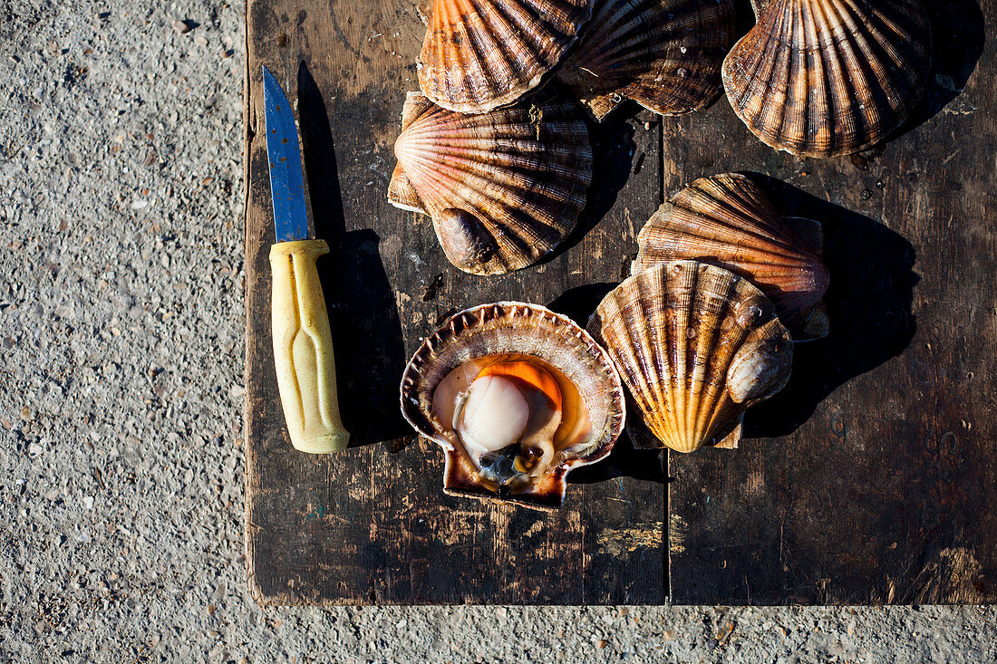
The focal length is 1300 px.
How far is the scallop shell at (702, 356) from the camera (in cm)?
67.7
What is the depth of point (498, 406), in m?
0.694
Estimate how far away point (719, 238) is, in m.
0.688
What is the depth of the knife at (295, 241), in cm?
69.7
